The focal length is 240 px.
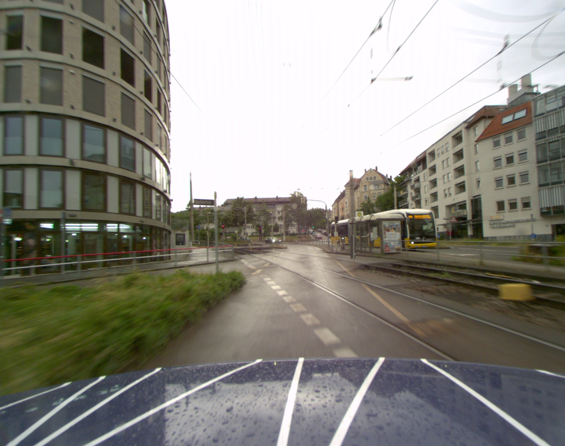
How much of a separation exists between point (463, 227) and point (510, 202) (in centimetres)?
1114

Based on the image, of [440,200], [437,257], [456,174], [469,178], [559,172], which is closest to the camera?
[437,257]

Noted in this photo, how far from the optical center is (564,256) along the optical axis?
793 centimetres

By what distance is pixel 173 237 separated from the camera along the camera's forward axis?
2557 cm

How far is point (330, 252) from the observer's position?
807 inches

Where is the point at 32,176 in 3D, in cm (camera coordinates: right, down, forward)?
(-1305, -236, 1396)

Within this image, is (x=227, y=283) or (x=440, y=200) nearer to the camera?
(x=227, y=283)

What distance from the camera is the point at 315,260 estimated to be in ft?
51.6

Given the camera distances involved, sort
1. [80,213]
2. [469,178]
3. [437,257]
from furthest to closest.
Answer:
[469,178] → [80,213] → [437,257]

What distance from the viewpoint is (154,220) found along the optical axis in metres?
18.7

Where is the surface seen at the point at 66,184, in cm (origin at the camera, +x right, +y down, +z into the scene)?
(-1165, -202, 1421)

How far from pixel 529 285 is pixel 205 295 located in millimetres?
9148

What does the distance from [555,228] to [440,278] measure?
33267mm

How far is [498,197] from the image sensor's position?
29.9 metres

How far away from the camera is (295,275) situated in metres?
10.0

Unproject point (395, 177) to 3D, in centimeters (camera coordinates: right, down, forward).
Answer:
(3632, -1422, 7372)

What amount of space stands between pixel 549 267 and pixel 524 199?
93.5ft

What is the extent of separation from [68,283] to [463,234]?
4941 centimetres

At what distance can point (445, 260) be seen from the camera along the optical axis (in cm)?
1162

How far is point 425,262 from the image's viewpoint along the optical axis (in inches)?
439

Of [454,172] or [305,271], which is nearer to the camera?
[305,271]

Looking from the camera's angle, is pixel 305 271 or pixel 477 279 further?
pixel 305 271

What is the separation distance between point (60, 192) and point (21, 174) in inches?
146
